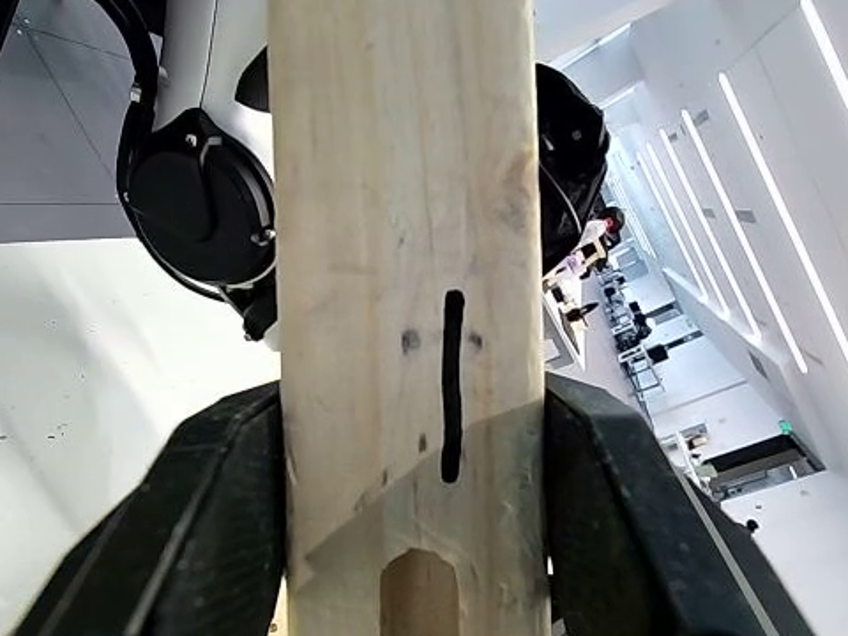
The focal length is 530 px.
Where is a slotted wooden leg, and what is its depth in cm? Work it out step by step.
Location: (401, 34)
Opposite edges: (282, 337), (539, 329)
Apparent size = sqrt((539 - 282)^2 + (337 - 329)^2) = 257 px
True size ≈ 3.7 cm
Distance from the camera = focal length * true size / apparent size = 530 * 3.7 / 257 = 7.6 cm
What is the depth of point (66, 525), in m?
0.245
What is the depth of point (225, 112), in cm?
23.1
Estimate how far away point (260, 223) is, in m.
0.238
